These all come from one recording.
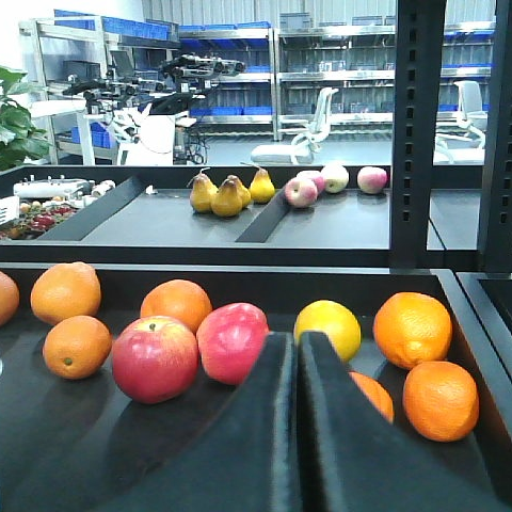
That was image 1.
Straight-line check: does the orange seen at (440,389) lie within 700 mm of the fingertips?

yes

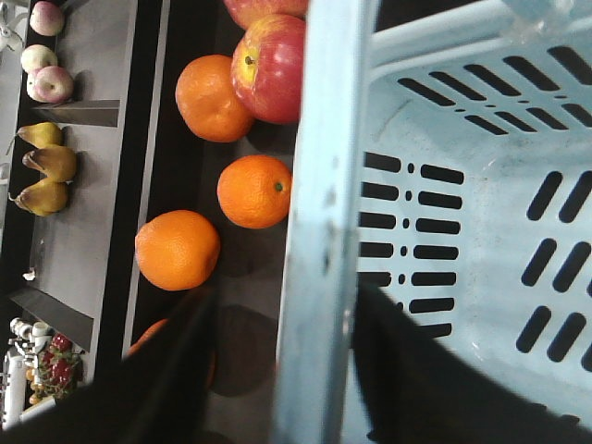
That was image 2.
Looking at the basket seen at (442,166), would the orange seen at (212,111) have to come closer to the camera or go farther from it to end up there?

closer

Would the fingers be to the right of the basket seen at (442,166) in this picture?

no

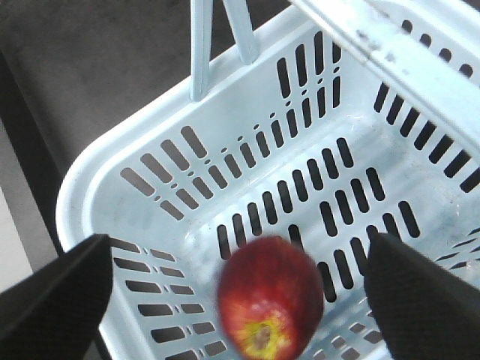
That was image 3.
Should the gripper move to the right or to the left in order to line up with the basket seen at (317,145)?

right

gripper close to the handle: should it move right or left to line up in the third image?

right

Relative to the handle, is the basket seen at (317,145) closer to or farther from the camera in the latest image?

farther

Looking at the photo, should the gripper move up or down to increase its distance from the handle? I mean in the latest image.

down

